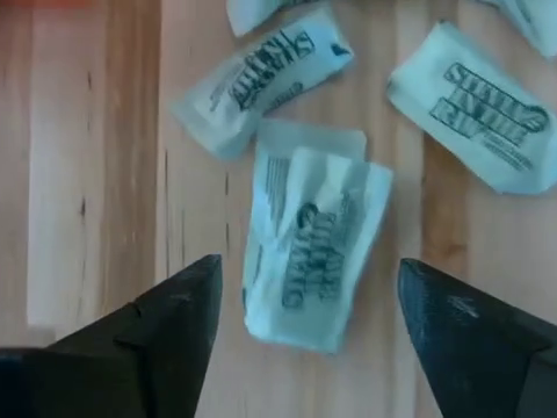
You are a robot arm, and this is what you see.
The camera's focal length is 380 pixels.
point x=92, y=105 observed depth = 0.125 meters.
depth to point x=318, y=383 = 0.121 meters.
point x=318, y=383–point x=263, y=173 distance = 0.070 meters.
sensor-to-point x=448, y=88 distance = 0.116 meters.
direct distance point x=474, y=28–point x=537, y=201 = 0.059 meters.
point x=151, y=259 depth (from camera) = 0.124 meters.
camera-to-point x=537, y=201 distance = 0.119 meters.
